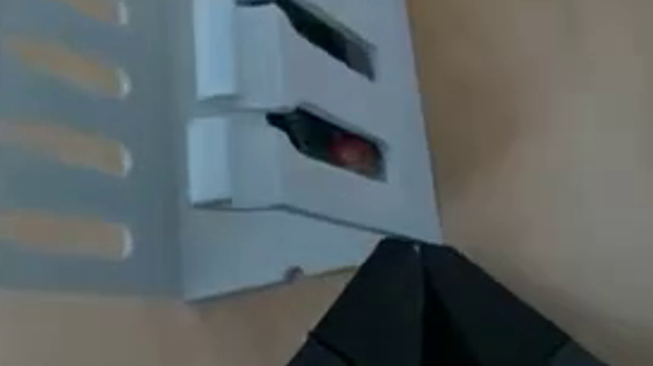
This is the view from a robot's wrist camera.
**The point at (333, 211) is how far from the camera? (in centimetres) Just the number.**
9.7

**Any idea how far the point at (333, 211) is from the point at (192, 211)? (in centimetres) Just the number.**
5.2

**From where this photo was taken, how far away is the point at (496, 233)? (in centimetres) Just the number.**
11.2

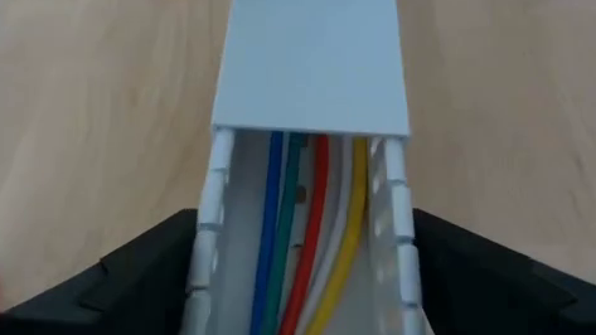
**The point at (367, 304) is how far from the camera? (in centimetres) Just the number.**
12.3

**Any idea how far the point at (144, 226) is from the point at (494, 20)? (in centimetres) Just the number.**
18.0

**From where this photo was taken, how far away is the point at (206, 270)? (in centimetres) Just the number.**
8.8

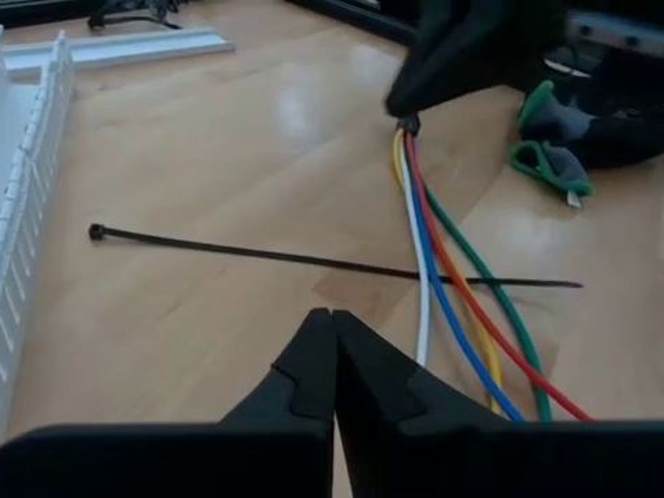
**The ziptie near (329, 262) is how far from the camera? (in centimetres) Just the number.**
27.3

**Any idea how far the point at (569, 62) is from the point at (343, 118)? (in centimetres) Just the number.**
34.4

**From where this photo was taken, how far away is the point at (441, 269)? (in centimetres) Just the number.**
29.1

